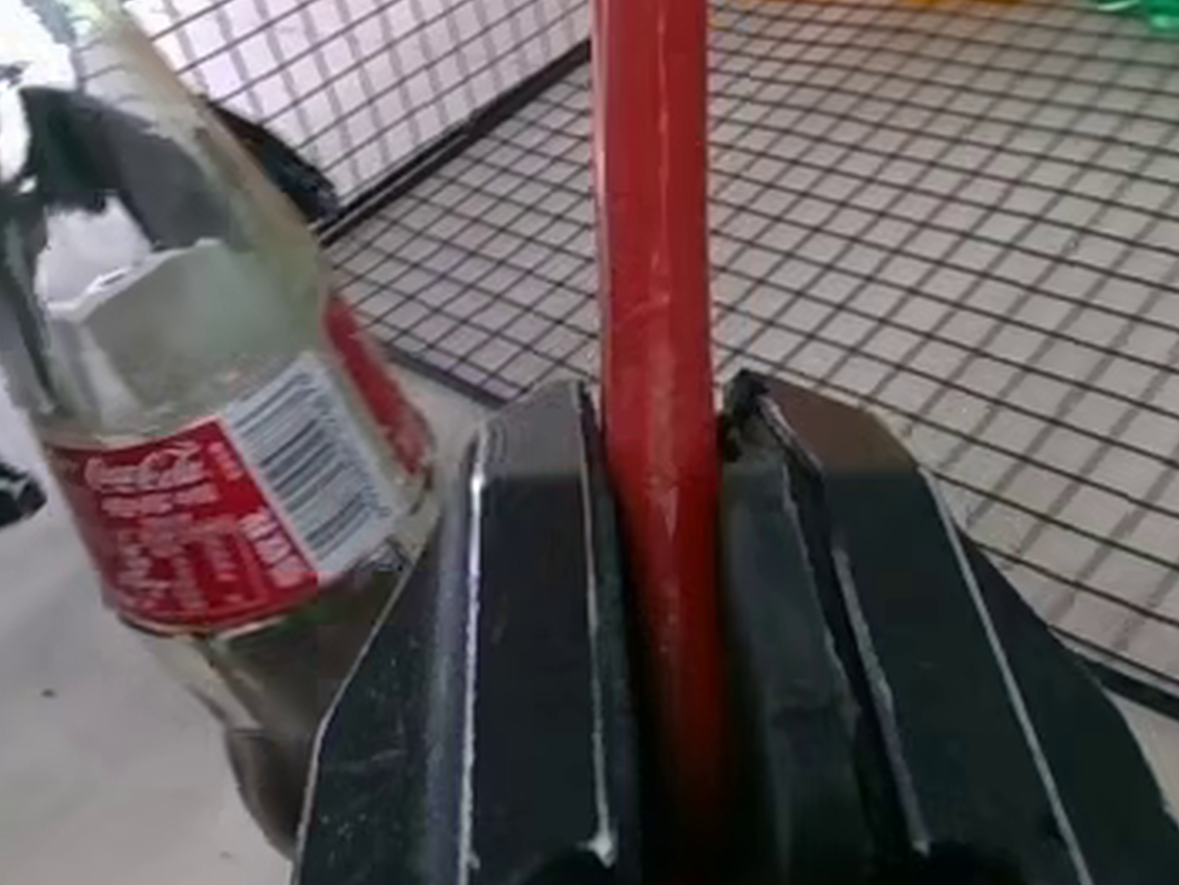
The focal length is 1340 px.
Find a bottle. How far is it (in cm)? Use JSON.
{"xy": [238, 450], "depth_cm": 18.4}
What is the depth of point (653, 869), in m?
0.07
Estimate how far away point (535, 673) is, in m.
0.06
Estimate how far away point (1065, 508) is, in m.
0.25
